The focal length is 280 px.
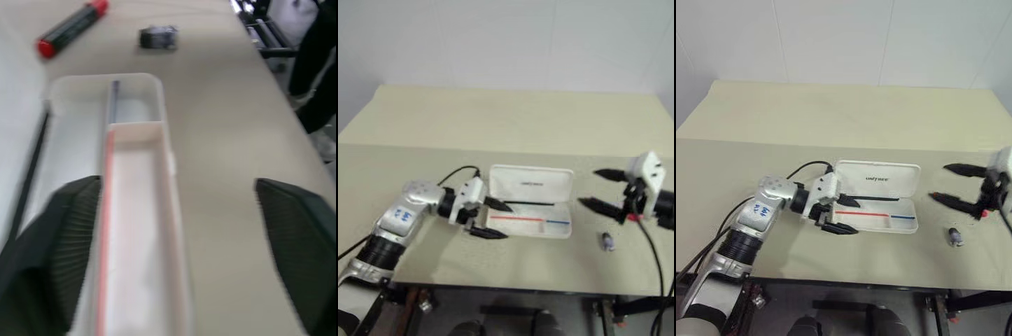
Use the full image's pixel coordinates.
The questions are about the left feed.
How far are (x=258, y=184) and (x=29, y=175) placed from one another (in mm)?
118

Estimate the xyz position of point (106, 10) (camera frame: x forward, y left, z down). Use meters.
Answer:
(0.325, 0.074, -0.188)

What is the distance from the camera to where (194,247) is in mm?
141

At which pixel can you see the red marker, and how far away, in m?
(71,28), 0.277 m

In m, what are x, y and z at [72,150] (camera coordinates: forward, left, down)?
(0.172, 0.060, -0.011)

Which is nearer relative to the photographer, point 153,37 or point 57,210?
point 57,210

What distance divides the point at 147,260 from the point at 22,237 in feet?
0.269

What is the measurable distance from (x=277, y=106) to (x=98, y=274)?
18.6 centimetres

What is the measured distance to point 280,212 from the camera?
8.4 cm

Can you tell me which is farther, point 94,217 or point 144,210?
point 144,210

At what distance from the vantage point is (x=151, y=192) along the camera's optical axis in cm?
16.4

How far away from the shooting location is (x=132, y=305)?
121 millimetres

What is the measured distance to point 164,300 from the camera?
12.3cm

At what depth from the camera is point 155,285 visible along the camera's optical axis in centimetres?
12.8

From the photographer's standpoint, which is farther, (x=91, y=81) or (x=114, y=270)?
(x=91, y=81)

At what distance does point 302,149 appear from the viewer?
0.637ft

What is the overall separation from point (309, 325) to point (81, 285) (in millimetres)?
60

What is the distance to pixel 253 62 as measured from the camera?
0.885ft
